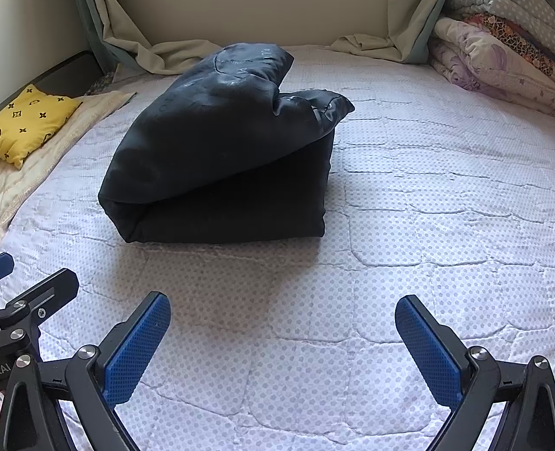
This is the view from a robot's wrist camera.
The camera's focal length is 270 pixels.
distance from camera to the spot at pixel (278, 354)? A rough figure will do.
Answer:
0.19 metres
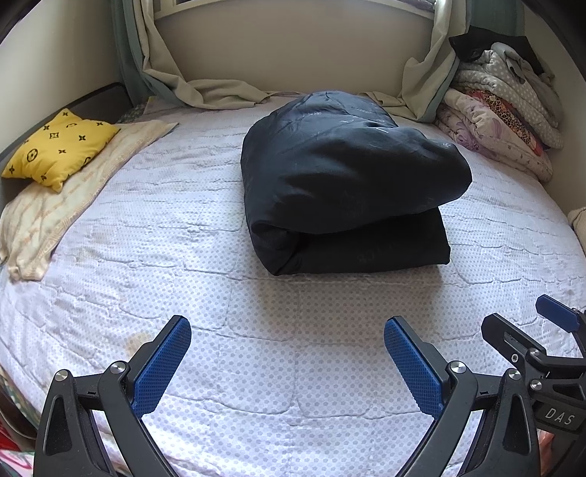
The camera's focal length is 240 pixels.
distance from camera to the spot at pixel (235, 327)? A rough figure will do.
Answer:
0.22 metres
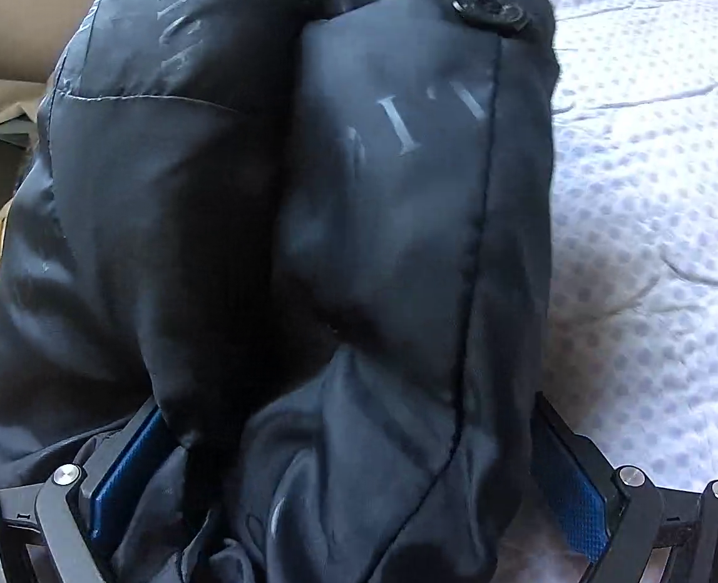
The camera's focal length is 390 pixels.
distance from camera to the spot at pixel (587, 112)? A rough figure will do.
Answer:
0.11 metres
